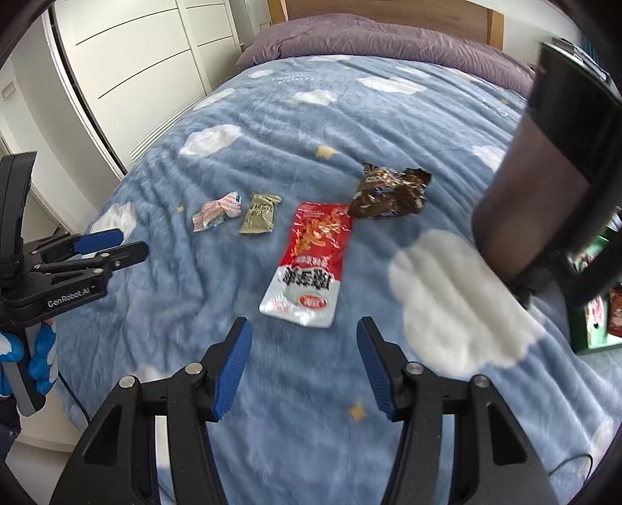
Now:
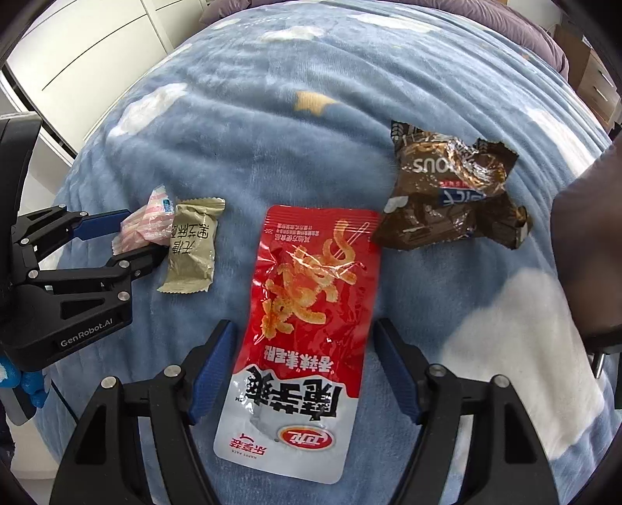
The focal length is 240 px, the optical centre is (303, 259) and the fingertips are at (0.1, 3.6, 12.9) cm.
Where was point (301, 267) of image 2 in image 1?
[315, 225]
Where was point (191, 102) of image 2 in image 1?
[250, 142]
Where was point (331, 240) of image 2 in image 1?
[329, 216]
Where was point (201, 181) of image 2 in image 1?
[263, 188]
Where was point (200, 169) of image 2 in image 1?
[261, 182]
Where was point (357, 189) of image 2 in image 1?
[343, 194]
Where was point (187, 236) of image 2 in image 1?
[260, 209]
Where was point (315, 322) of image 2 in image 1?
[320, 245]
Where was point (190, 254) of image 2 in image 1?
[262, 216]
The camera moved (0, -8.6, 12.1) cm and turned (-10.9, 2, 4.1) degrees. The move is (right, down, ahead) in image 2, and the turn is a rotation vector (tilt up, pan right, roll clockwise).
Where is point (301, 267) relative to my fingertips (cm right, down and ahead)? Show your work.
Match in image 1: (315, 225)
Lens distortion: small
Without the rotation = (315, 225) rotated by (10.9, -2, -4.1) degrees = (303, 176)
Parallax in y = 176 - 267 = -91 px
Pixels from centre = 176 - 259 = -83 px
Depth = (focal length * move down - pixels from centre * move ahead) / parallax = (240 * (-8.6) - (-83) * 12.1) / (-91) = (-2064 - (-1004.3)) / (-91) = -1059.7 / (-91) = 11.6 cm
Right of the camera = (x - centre x) * depth / focal length = (301 - 303) * 11.6 / 240 = -0.1 cm
Down from the camera = (y - centre y) * depth / focal length = (267 - 259) * 11.6 / 240 = 0.4 cm
From the fingertips = (right, down, depth) - fingertips = (-0.1, 0.4, 11.6) - (0.1, 3.6, 12.9) = (-0.2, -3.2, -1.3) cm
Would the fingertips close on that exact spot? no
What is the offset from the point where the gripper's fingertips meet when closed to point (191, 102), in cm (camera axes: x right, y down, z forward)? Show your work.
Match in image 1: (250, 142)
Lens distortion: too large to triangulate
Depth by eye: about 19.7 cm
Right of the camera: about -12.1 cm
Down from the camera: about -17.1 cm
From the fingertips = (right, down, depth) - fingertips = (-12.1, -17.1, 19.7) - (0.1, 3.6, 12.9) = (-12.2, -20.7, 6.8) cm
Would the fingertips close on that exact spot? no
